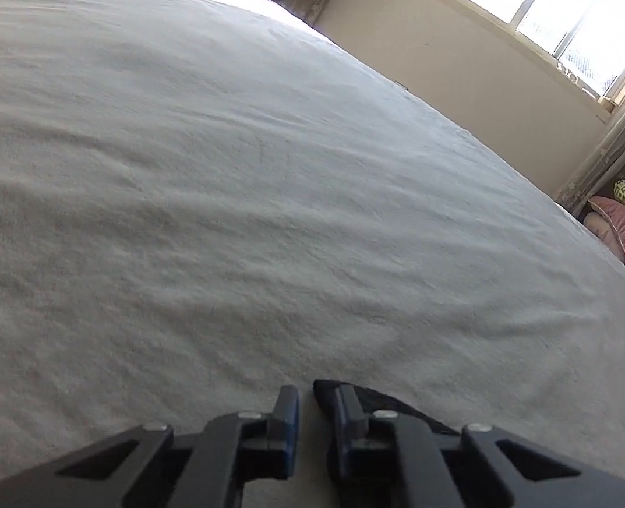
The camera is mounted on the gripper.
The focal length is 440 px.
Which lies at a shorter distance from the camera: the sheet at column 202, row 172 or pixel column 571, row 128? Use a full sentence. Of the two, the sheet at column 202, row 172 and pixel column 571, row 128, the one nearest the camera is the sheet at column 202, row 172.
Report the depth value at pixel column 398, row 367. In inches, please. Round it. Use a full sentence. The distance from the camera to pixel column 398, row 367 is 9 inches.
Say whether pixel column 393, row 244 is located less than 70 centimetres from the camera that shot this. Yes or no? yes
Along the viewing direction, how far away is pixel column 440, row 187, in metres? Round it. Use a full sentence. Pixel column 440, row 187 lies at roughly 0.56 metres from the camera.
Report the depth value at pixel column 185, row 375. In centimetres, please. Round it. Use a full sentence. Pixel column 185, row 375 lies at roughly 17 centimetres from the camera.
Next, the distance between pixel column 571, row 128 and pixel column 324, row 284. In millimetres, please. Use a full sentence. Measured in 3D, the distance from pixel column 571, row 128 to pixel column 324, row 284 is 2207 millimetres.
